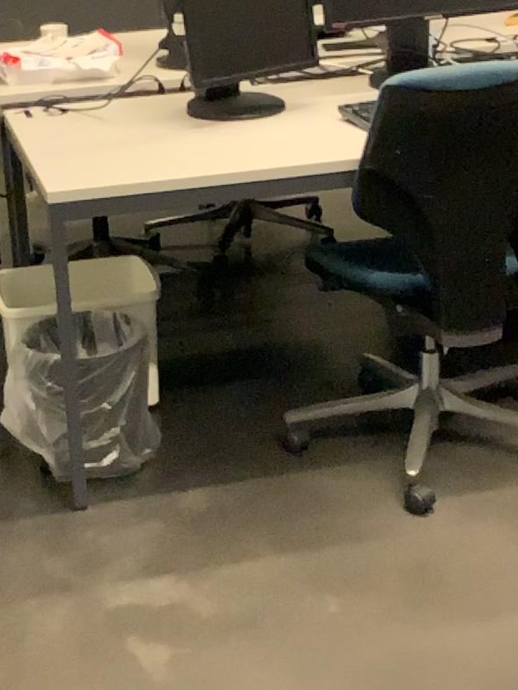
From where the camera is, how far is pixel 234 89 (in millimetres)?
3461

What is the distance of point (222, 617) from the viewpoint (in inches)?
106

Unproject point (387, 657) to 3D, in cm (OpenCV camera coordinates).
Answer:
(23, 55, 257)

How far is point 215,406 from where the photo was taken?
140 inches

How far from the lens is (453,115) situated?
2.85m

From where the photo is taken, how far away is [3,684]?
8.25 ft

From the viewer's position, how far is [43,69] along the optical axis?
379cm

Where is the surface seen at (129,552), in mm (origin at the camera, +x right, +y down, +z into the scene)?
(-268, 424, 2932)

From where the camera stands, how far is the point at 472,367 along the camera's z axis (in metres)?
3.70

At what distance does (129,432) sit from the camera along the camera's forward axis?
323 centimetres

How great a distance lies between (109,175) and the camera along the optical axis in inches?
116

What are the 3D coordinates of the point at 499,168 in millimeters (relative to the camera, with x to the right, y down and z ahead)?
(498, -366, 2932)
